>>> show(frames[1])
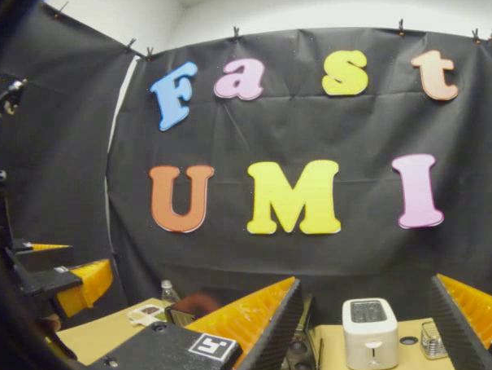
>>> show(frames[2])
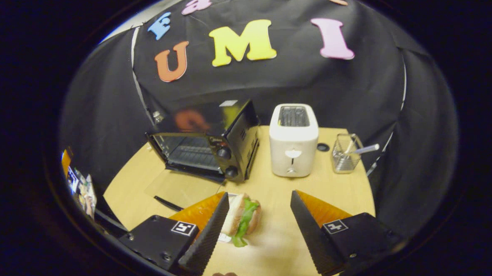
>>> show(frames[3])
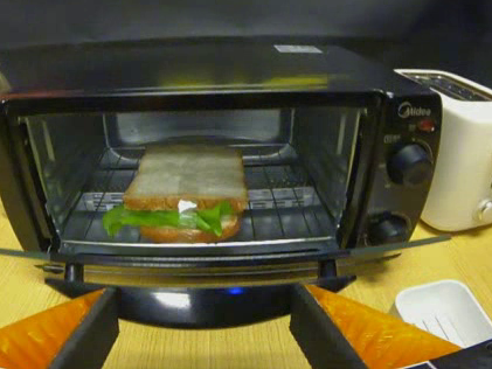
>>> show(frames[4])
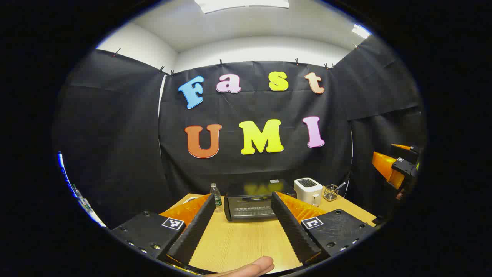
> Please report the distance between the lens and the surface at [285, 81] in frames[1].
1.042 m
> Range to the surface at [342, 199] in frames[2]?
0.246 m
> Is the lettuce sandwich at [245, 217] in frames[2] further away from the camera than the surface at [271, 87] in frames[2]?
no
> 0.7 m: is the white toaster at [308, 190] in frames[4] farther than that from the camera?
no
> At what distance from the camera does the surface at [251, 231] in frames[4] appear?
0.402 m
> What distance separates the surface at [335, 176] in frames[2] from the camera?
0.315 m
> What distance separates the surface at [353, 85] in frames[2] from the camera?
0.451 m
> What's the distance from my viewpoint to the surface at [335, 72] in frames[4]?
0.838 m
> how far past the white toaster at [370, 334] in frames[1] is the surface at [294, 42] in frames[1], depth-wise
0.635 m
